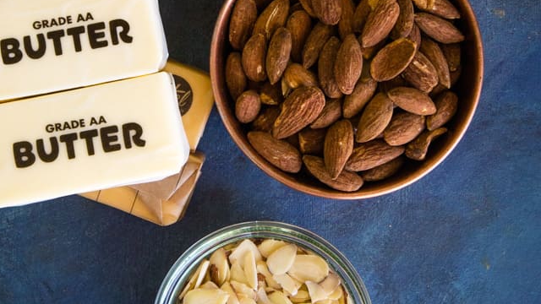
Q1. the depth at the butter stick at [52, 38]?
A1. I'd estimate 16.3 inches.

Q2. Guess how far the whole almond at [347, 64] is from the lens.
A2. Close to 16.1 inches.

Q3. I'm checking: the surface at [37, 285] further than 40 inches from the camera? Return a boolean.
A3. false

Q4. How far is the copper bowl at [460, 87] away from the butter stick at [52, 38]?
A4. Estimated: 5.9 inches.

